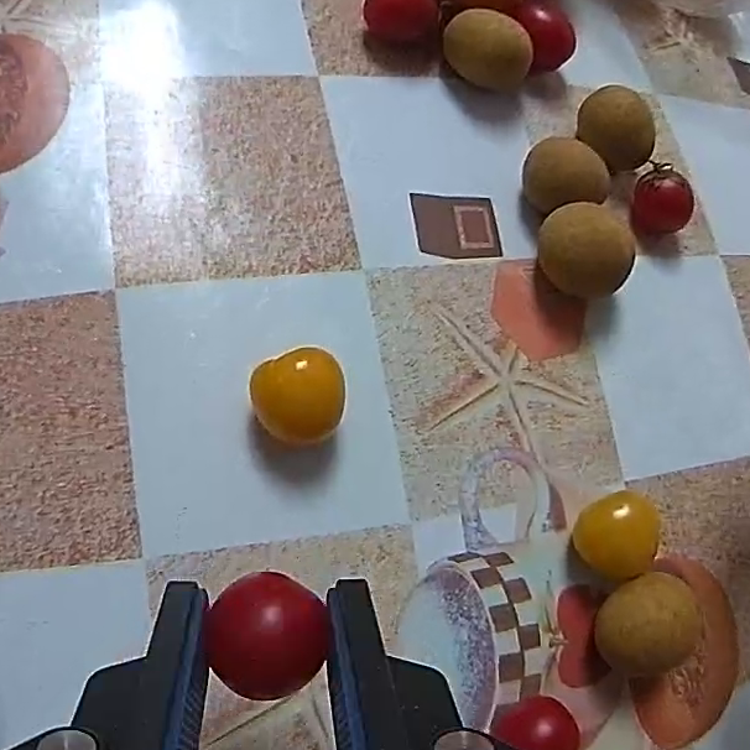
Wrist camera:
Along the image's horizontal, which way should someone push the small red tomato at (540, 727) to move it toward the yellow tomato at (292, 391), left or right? left
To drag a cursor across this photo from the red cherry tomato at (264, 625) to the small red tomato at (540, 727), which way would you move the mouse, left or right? right
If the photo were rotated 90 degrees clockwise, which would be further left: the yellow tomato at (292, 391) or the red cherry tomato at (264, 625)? the red cherry tomato
